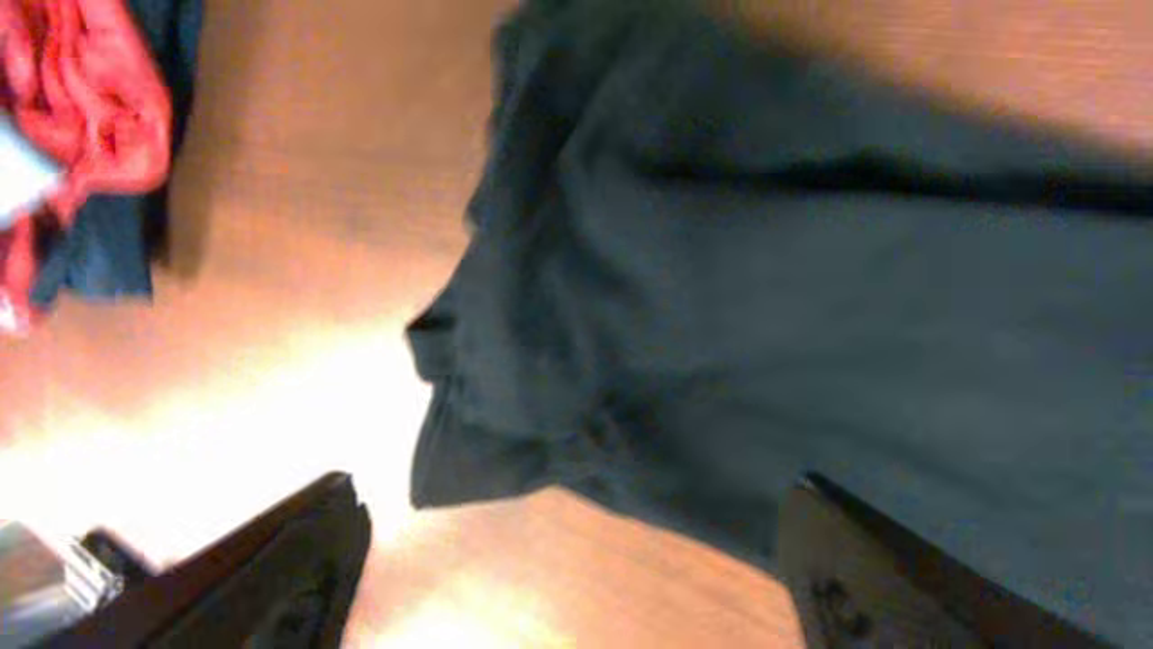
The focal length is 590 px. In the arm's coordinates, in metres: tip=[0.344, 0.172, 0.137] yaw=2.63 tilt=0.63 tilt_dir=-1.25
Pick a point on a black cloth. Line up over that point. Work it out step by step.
Black cloth: pixel (802, 276)
Going straight down, the gripper lands at: (744, 415)
Gap right in the image ≈ 0.021 m
Gap up in the image ≈ 0.047 m
Image right, in the arm's axes = (cos(yaw), sin(yaw)) = (cos(2.63), sin(2.63)) = (-0.872, 0.490)
Image up, in the arm's axes = (-sin(yaw), cos(yaw)) = (-0.490, -0.872)
Move = gap right × image right + gap up × image up = 0.021 × (-0.872, 0.490) + 0.047 × (-0.490, -0.872) = (-0.041, -0.031) m
Target = tip + move = (0.344, 0.172) + (-0.041, -0.031) = (0.303, 0.141) m
Distance to move = √((-0.041)² + (-0.031)²) = 0.051 m
Lined up to begin with (within 0.02 m)? 0.051 ≥ 0.02, so no
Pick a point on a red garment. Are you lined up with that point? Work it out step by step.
Red garment: pixel (85, 100)
Going straight down, the gripper lands at: (744, 415)
Gap right in the image ≈ -0.359 m
Gap up in the image ≈ 0.157 m
Image right, in the arm's axes = (cos(yaw), sin(yaw)) = (cos(2.63), sin(2.63)) = (-0.872, 0.490)
Image up, in the arm's axes = (-sin(yaw), cos(yaw)) = (-0.490, -0.872)
Move = gap right × image right + gap up × image up = -0.359 × (-0.872, 0.490) + 0.157 × (-0.490, -0.872) = (0.236, -0.313) m
Target = tip + move = (0.344, 0.172) + (0.236, -0.313) = (0.580, -0.141) m
Distance to move = √(0.236² + (-0.313)²) = 0.392 m
Lined up (within 0.02 m)? 0.392 ≥ 0.02, so no
